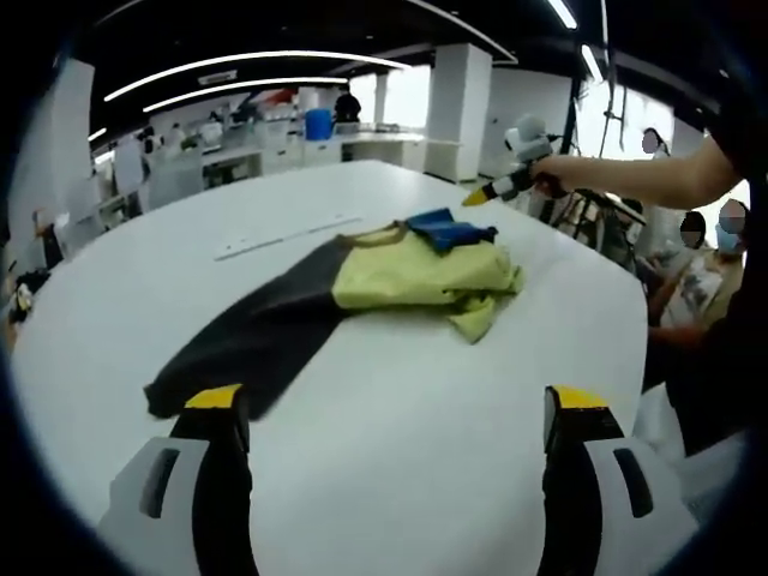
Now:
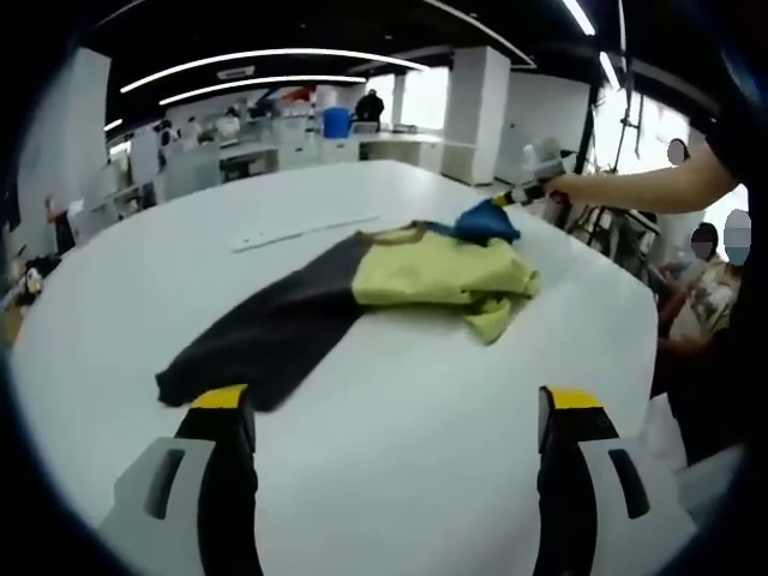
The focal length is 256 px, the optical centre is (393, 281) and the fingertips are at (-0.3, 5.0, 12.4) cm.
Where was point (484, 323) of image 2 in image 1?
[468, 322]
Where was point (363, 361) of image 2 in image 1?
[347, 365]
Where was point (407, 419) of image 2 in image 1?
[394, 422]
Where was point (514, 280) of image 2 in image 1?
[497, 277]
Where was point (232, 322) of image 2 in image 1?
[215, 331]
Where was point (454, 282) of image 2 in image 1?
[435, 282]
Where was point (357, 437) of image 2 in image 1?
[345, 441]
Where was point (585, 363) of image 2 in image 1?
[574, 357]
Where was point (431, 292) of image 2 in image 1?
[413, 293]
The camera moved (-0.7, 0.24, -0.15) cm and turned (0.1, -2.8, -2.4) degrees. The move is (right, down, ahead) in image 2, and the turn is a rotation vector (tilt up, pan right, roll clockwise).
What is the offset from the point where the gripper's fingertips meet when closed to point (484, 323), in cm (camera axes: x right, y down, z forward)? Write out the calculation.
Match in image 1: (468, 322)
Lens distortion: small
Corrected for the turn = (468, 322) rotated by (-0.1, 2.8, 2.4) degrees = (480, 327)
Parallax in x = 480 - 484 = -4 px, too small to triangulate
Depth ≈ 26.5 cm
Right of the camera ≈ 10.0 cm
Down from the camera ≈ 4.5 cm
From the fingertips = (right, down, depth) - fingertips = (10.0, 4.5, 26.5) - (-0.3, 5.0, 12.4) = (10.3, -0.5, 14.1) cm
Between the fingers? no
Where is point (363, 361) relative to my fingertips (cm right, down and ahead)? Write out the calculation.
Match in image 1: (347, 365)
Lens distortion: small
Corrected for the turn = (347, 365) rotated by (-0.1, 2.8, 2.4) degrees = (356, 363)
Parallax in x = 356 - 363 = -7 px, too small to triangulate
Depth ≈ 22.8 cm
Right of the camera ≈ -2.8 cm
Down from the camera ≈ 7.4 cm
From the fingertips = (right, down, depth) - fingertips = (-2.8, 7.4, 22.8) - (-0.3, 5.0, 12.4) = (-2.5, 2.4, 10.4) cm
Between the fingers? no
